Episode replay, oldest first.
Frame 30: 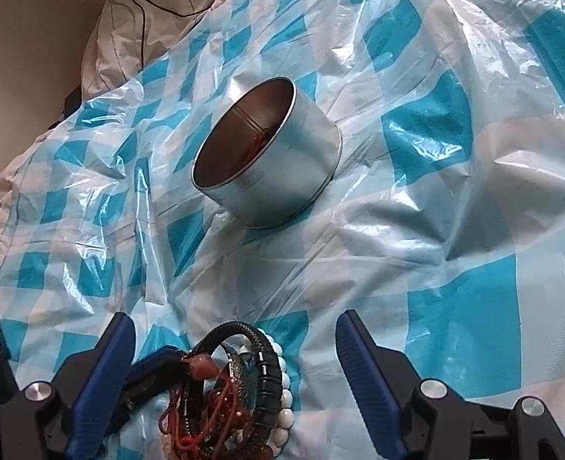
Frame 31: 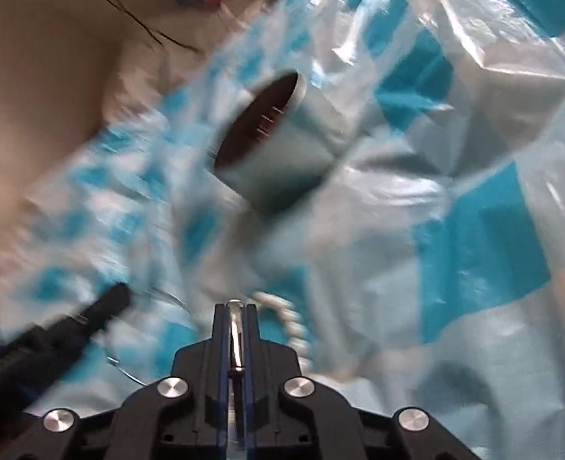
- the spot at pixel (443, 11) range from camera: 169mm
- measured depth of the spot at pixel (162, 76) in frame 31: 784mm
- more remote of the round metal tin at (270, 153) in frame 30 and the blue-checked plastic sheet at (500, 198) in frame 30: the round metal tin
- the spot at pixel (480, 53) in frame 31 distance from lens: 137mm
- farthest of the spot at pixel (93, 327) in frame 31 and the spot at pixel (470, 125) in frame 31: the spot at pixel (93, 327) in frame 31
